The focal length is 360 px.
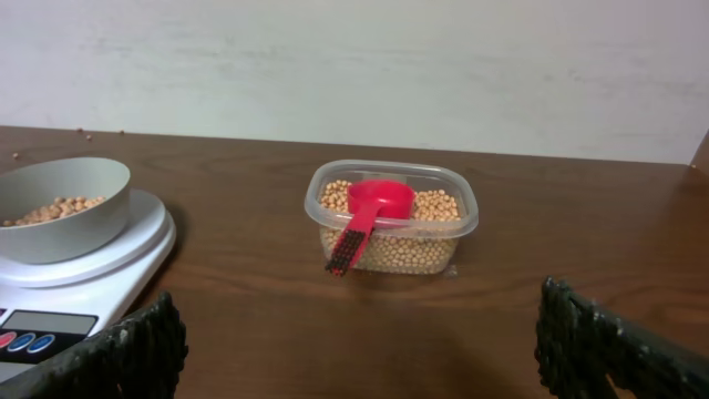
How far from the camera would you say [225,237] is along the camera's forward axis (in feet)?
1.273

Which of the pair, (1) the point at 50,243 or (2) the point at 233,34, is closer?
(1) the point at 50,243

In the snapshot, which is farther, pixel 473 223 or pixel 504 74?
pixel 504 74

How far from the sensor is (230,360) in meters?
0.265

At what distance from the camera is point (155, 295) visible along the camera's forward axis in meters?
0.315

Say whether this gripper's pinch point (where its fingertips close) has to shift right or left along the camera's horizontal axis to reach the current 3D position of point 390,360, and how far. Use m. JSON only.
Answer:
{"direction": "right", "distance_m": 0.030}

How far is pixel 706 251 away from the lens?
40.1 cm

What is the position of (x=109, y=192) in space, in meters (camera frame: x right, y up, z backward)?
(-0.240, 0.005, -0.353)

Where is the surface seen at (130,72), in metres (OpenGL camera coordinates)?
(-0.355, 0.201, -0.573)

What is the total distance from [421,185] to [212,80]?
0.393 meters

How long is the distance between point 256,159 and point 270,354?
0.346 metres

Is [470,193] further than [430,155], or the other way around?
[430,155]

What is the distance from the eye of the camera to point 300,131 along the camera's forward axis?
2.007ft

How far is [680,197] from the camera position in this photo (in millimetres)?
502

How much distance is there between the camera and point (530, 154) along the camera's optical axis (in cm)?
61.5

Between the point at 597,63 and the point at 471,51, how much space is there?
0.194 meters

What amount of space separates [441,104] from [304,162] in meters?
0.240

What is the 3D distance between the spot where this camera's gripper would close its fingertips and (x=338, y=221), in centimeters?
20.9

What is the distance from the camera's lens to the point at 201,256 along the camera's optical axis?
1.187 feet

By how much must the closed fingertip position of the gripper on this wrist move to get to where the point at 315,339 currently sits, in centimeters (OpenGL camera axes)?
(-2.8, -7.7, -18.8)

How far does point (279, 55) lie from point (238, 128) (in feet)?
0.466

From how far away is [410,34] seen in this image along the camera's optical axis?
532 millimetres

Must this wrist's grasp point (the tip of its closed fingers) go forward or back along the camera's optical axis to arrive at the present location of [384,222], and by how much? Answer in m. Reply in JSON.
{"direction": "forward", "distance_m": 0.203}

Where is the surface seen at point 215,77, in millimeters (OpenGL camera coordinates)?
(-217, 192, -572)

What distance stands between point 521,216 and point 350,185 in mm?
222

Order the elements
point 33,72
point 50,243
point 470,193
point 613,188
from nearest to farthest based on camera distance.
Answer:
point 50,243 < point 470,193 < point 613,188 < point 33,72

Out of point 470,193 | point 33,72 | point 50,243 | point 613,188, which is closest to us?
point 50,243
